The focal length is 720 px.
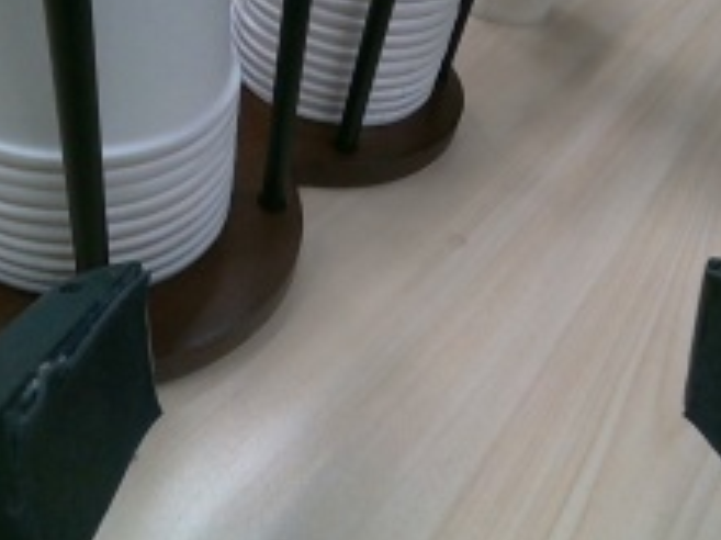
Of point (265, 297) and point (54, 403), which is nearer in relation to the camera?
point (54, 403)

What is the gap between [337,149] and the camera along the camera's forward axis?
0.228 meters

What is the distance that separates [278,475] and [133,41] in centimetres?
9.8

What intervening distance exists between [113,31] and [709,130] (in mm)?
267

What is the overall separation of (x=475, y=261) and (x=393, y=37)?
2.88 inches

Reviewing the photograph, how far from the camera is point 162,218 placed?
164 mm

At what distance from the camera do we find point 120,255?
0.164 m

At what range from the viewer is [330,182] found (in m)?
0.230

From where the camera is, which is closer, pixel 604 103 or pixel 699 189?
pixel 699 189

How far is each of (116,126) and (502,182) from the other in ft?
0.491

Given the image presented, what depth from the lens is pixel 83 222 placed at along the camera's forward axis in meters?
0.129

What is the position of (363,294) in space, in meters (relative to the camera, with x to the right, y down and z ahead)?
(0.001, 0.007, 0.205)

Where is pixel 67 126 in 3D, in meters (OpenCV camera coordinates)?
(-0.047, -0.023, 0.114)

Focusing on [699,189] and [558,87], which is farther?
[558,87]

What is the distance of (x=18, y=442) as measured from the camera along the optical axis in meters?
0.063

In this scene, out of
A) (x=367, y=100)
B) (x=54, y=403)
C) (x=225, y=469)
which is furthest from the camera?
(x=367, y=100)

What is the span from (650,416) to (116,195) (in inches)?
5.88

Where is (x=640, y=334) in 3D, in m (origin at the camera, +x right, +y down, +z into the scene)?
(0.084, 0.019, 0.217)

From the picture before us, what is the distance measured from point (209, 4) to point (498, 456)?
0.407 feet

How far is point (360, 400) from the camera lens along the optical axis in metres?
0.181

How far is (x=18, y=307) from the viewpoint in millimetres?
165

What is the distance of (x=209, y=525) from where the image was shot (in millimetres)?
153

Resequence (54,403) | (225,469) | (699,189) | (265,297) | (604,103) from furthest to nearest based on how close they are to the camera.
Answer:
(604,103) > (699,189) > (265,297) > (225,469) > (54,403)
